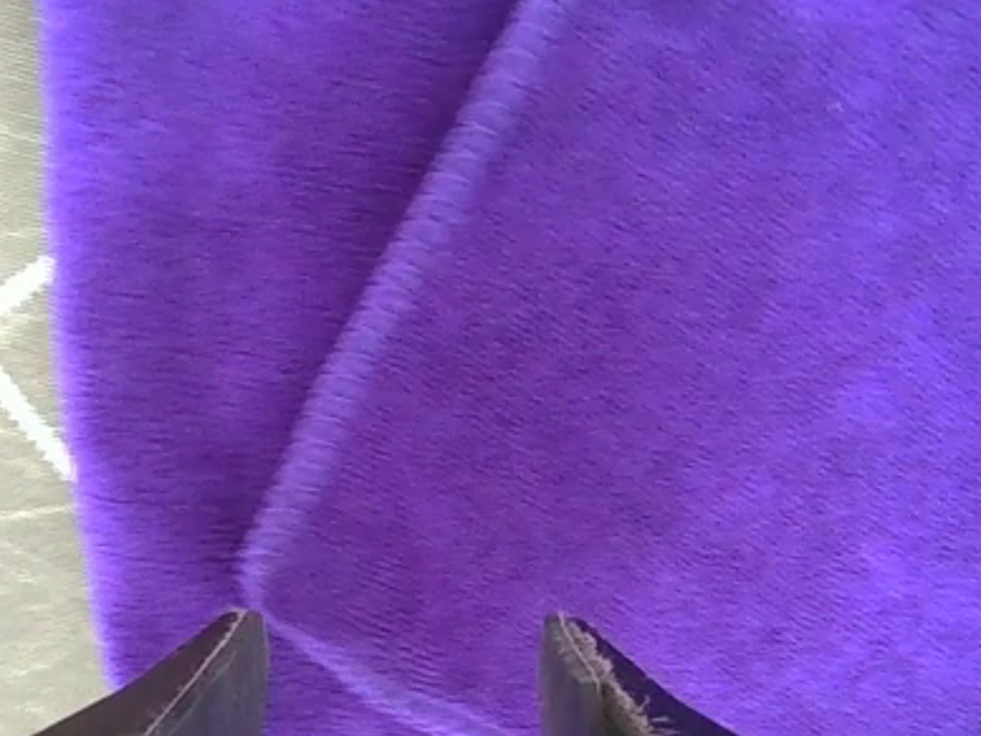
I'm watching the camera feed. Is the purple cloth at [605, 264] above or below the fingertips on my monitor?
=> above
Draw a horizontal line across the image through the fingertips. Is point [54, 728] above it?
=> no
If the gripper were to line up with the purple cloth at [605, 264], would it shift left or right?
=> right
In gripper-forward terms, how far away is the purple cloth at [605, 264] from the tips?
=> 4.5cm
